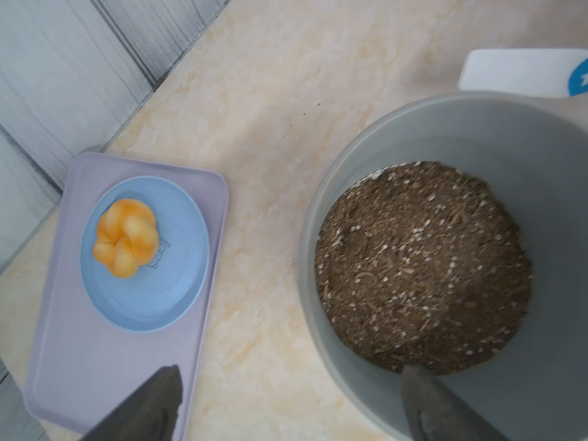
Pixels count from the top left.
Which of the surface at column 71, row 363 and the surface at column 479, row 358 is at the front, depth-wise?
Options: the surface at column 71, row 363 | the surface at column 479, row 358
the surface at column 479, row 358
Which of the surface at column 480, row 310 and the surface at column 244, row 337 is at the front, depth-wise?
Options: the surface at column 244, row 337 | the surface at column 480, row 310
the surface at column 480, row 310
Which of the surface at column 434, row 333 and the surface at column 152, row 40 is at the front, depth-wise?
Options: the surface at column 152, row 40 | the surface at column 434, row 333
the surface at column 434, row 333
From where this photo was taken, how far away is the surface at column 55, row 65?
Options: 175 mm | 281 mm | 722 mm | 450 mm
281 mm
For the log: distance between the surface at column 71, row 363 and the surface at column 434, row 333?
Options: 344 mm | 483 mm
483 mm
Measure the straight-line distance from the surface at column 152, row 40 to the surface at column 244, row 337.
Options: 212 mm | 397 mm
397 mm
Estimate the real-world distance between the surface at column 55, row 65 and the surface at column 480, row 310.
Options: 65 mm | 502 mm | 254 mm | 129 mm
502 mm
